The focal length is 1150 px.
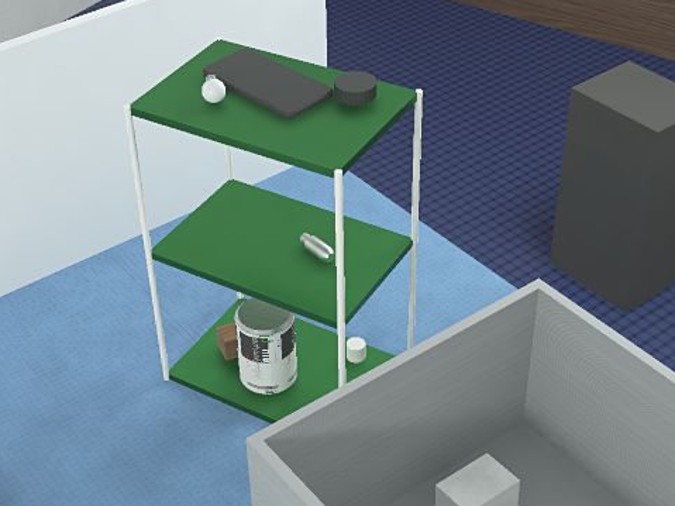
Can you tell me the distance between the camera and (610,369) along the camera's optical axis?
4.150ft

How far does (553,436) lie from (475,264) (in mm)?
359

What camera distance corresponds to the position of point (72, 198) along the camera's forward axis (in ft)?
5.401

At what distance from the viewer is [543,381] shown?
1.375 meters

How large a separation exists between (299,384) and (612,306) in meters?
1.484

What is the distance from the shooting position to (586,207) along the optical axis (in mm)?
2731

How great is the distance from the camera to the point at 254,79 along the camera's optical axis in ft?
4.203

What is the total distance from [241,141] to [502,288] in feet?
1.926

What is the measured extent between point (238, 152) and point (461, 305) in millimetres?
441

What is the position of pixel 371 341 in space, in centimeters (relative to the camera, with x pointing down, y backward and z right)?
(12.0, -156.7, 4.5)

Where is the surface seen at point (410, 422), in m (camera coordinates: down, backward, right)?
(0.187, -1.285, 0.081)

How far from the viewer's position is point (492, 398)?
1369 mm

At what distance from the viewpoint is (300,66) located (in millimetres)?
1318

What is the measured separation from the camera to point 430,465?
1.359 m
